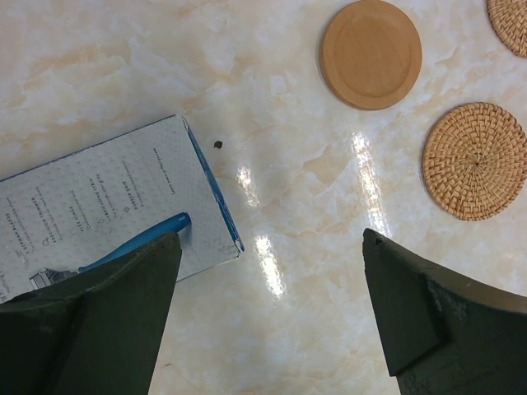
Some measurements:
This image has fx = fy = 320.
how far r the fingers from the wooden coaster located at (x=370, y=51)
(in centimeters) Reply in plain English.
20.5 centimetres from the fingertips.

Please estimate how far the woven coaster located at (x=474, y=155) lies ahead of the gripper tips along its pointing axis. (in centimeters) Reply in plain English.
13.8 centimetres.

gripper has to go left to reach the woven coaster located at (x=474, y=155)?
nope

